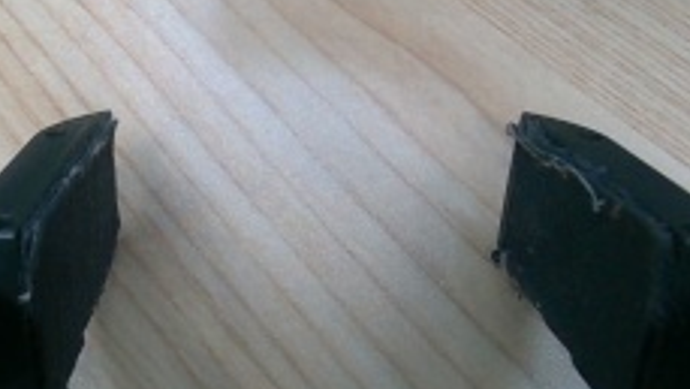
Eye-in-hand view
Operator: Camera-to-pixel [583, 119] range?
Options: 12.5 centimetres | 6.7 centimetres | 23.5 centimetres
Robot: 12.5 centimetres
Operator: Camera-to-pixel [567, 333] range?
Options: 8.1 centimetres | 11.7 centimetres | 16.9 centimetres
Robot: 8.1 centimetres
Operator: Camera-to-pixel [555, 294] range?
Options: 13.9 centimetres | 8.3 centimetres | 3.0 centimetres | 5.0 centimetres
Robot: 8.3 centimetres
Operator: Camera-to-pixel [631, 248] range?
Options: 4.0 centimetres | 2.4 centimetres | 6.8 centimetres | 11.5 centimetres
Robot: 6.8 centimetres
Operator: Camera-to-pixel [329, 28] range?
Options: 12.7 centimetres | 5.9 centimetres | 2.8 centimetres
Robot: 12.7 centimetres
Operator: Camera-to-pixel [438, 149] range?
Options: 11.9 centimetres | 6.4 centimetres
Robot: 11.9 centimetres
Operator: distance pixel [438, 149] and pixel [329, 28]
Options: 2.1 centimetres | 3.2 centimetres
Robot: 3.2 centimetres
